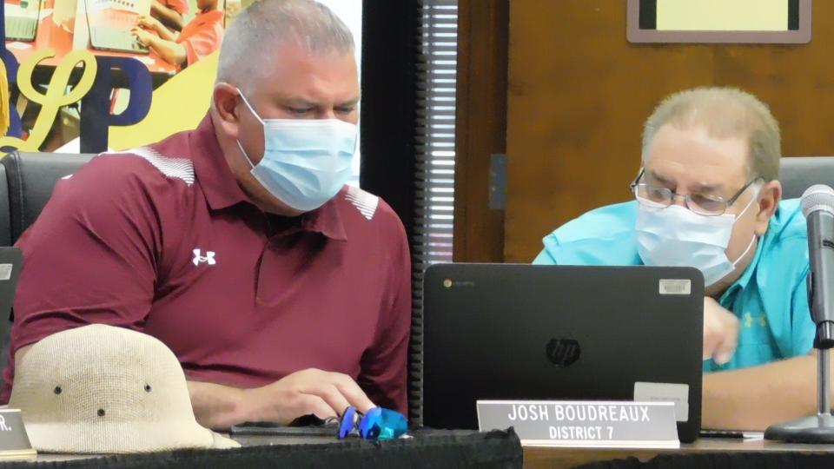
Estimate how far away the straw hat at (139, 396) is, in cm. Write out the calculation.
Opposite edges: (30, 444), (239, 444)
Physical span ≈ 21.7 cm
Span in pixels = 239 − 30 = 209 px
Focal length ≈ 6650 px
Depth = focal length × physical span / span in pixels = 6650 × 21.7 / 209 = 690.5 cm
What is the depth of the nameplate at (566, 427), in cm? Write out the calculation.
Opposite edges: (477, 423), (677, 426)
Physical span ≈ 21.1 cm
Span in pixels = √((677 − 477)² + (426 − 423)²) = 200 px
Depth = focal length × physical span / span in pixels = 6650 × 21.1 / 200 = 701.6 cm
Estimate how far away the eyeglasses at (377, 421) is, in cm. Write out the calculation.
Opposite edges: (339, 421), (407, 424)
Physical span ≈ 7.1 cm
Span in pixels = √((407 − 339)² + (424 − 421)²) = 68 px
Depth = focal length × physical span / span in pixels = 6650 × 7.1 / 68 = 694.3 cm
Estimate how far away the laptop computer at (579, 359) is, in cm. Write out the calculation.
Opposite edges: (422, 352), (703, 359)
Physical span ≈ 30.2 cm
Span in pixels = √((703 − 422)² + (359 − 352)²) = 281 px
Depth = focal length × physical span / span in pixels = 6650 × 30.2 / 281 = 714.7 cm
